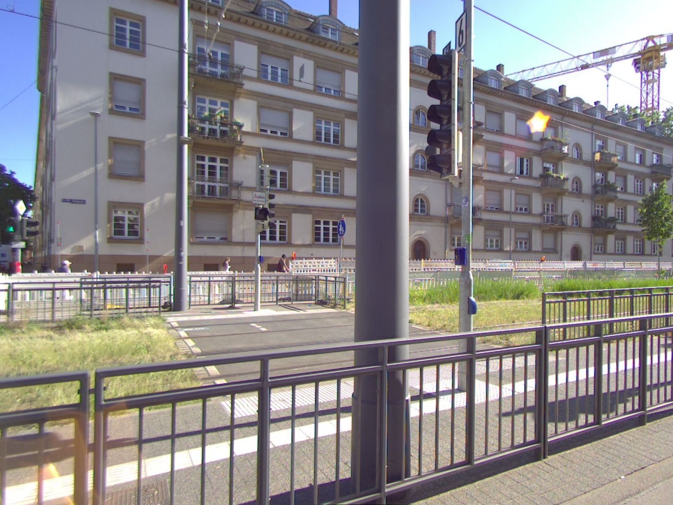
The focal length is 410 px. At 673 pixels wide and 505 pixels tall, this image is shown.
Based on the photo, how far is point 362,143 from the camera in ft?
8.27

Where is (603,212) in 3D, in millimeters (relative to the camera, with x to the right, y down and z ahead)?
(27403, -3987, 40875)

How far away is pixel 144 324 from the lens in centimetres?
920

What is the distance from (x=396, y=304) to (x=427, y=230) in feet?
62.0

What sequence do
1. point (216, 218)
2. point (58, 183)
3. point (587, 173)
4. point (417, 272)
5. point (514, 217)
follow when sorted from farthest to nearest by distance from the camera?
1. point (587, 173)
2. point (514, 217)
3. point (216, 218)
4. point (58, 183)
5. point (417, 272)

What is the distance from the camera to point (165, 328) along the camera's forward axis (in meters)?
8.70

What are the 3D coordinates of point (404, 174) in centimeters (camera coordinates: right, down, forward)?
(42, -46, 253)

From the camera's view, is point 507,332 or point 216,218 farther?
point 216,218

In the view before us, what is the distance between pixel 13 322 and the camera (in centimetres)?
908

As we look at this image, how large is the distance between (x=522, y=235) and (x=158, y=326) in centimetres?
3371

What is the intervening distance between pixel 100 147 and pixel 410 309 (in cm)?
1831

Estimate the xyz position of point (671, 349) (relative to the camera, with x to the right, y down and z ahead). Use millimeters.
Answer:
(5409, 1504, 6350)

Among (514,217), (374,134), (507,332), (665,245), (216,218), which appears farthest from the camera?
(665,245)

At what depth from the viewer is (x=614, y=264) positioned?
23.1 m

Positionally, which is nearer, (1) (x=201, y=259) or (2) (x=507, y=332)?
(2) (x=507, y=332)

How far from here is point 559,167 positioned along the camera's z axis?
124 ft

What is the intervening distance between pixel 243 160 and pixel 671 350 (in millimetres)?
22481

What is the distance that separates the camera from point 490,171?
33.7 metres

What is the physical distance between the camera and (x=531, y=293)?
54.9 feet

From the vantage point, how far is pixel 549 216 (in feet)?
118

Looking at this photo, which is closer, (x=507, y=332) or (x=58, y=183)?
(x=507, y=332)

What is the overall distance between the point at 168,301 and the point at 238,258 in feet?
34.9

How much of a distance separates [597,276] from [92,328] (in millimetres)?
23839
